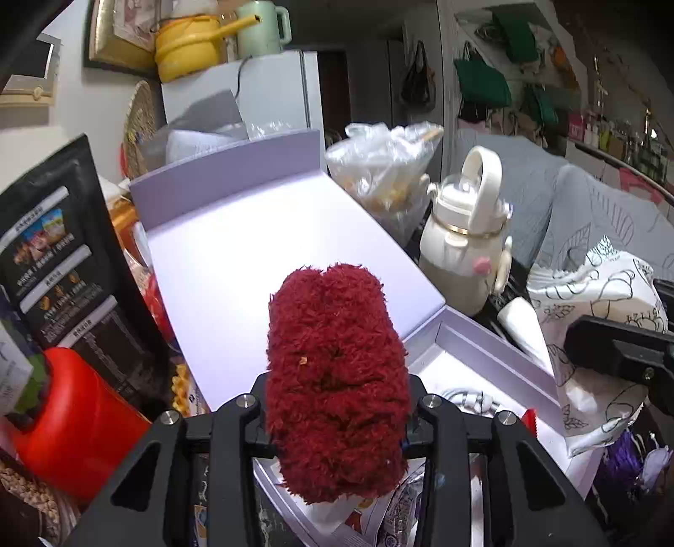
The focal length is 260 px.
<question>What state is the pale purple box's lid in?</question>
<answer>The lid is open.</answer>
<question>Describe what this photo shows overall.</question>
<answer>A black gripper holds a fluffy dark red item in a cluttered room. Around it are a pale purple box, a cream bottle with a handle, plastic bags, a black pouch and a bright red container. Further back are a white cabinet-like appliance with a yellow pot on it, grey patterned fabric and a mirror.</answer>
<question>How far away does the fluffy dark red sock at (335, 370) sit from the point where this was shot? I need it in mm.</question>
<answer>67</answer>
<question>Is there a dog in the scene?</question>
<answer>No, there isn't.</answer>
